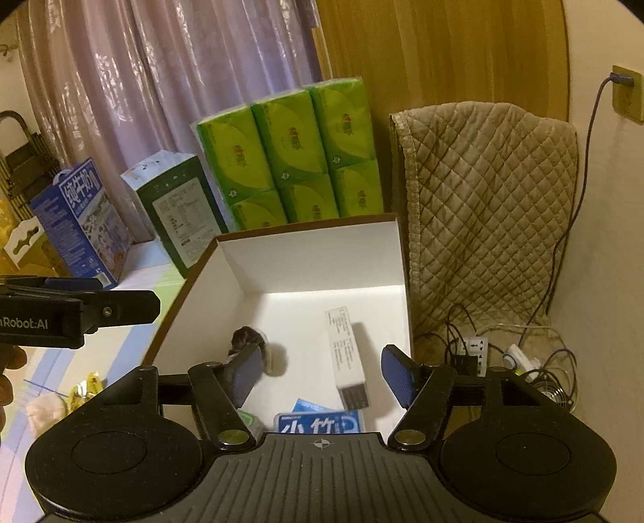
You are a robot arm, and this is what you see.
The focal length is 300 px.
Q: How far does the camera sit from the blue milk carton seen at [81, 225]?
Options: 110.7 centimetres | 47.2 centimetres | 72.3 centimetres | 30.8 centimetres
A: 47.2 centimetres
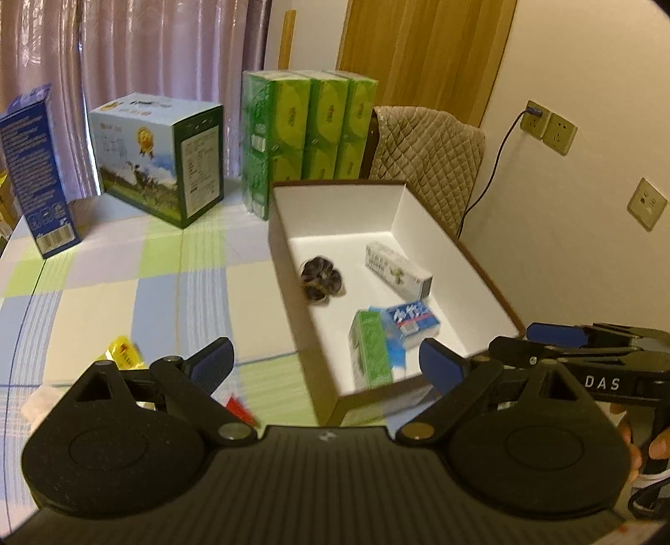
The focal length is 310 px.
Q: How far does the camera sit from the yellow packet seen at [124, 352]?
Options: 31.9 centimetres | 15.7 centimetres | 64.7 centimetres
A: 31.9 centimetres
